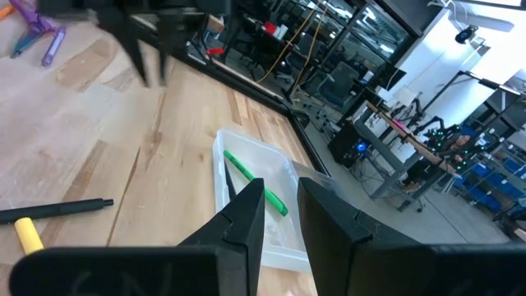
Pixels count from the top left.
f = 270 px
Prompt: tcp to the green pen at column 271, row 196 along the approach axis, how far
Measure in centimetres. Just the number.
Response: 23.6

